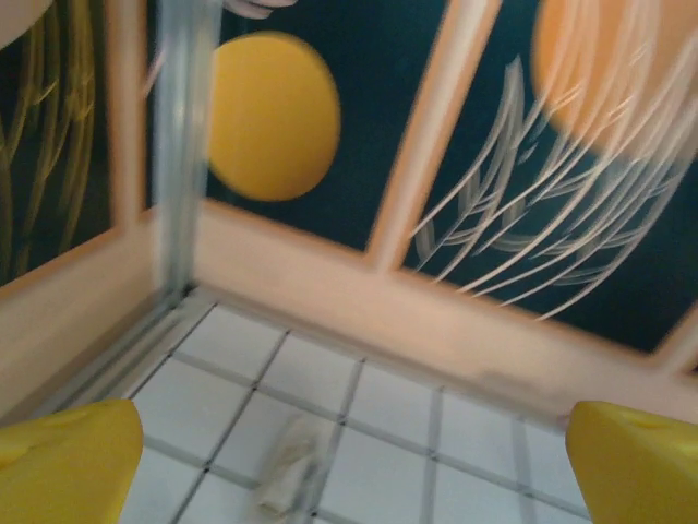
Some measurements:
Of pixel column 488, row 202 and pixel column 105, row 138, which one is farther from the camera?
Pixel column 488, row 202
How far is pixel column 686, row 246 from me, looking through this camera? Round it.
42 cm
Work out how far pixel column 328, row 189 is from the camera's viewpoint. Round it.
49 cm
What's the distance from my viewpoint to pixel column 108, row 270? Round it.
46 cm
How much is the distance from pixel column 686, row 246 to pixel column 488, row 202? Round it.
20 cm
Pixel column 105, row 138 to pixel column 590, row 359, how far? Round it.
57 cm
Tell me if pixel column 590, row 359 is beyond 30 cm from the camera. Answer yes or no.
Yes
